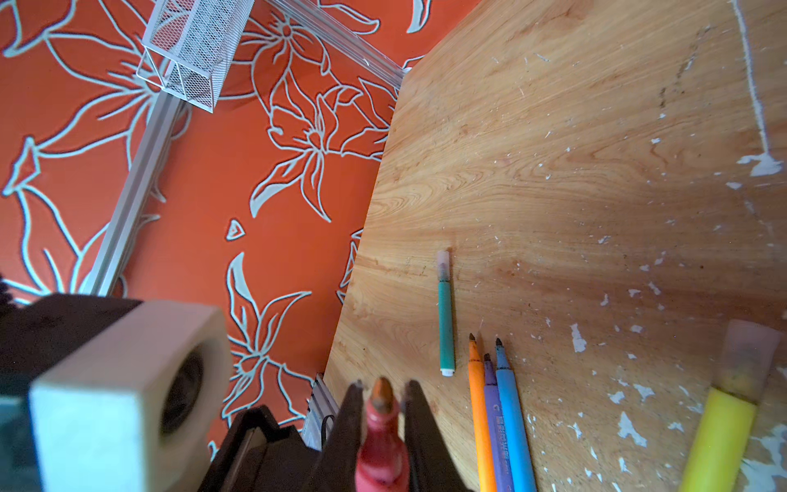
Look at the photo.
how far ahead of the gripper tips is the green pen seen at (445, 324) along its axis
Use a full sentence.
For the fingertips to be even with the green pen seen at (445, 324), the arm must advance 180 millimeters.
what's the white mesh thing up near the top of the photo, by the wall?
it looks like a white metal mesh basket or holder.
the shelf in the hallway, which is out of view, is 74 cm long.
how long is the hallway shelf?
the hallway shelf is 74 cm long.
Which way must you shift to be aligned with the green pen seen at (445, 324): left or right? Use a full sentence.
In the photo, the green pen seen at (445, 324) is found to the right of the gripper.
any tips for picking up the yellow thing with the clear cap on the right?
grip it gently around the yellow body rather than the cap, so the cap doesn't pop off.
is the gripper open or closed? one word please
closed
